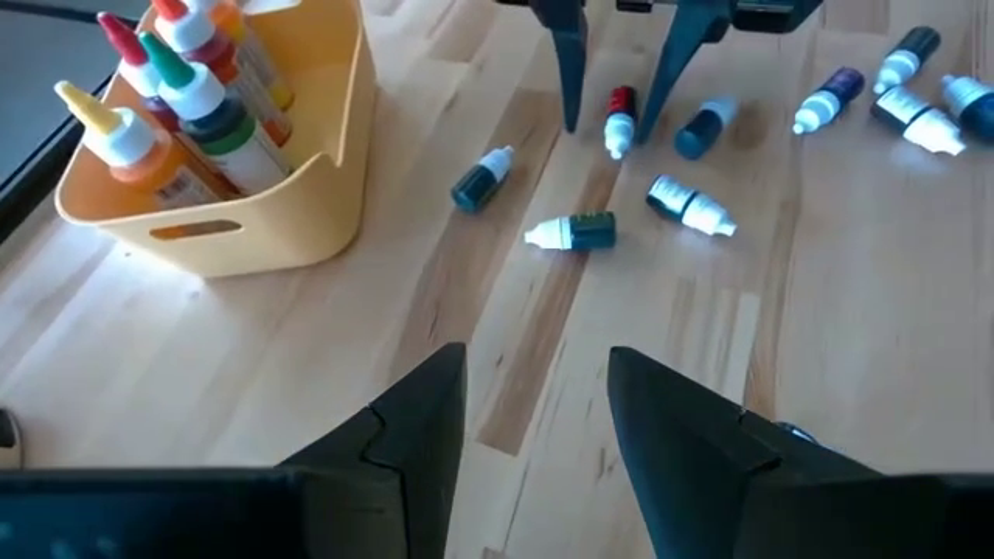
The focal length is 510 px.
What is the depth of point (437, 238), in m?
0.30
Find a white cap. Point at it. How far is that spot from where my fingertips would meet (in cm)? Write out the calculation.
Where the fingertips would meet: at (547, 373), depth: about 11.0 cm
White cap: at (194, 100), depth: about 25.5 cm
Ahead = object depth - fingertip depth = 25.5 - 11.0 = 14.5 cm
Right of the fingertips: about -16.6 cm
Down from the fingertips: about -11.4 cm
Total distance = sqrt(ahead^2 + right^2 + down^2) = sqrt(14.5^2 + (-16.6)^2 + (-11.4)^2) = 24.8 cm
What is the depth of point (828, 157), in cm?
28.7
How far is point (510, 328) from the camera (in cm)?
26.9
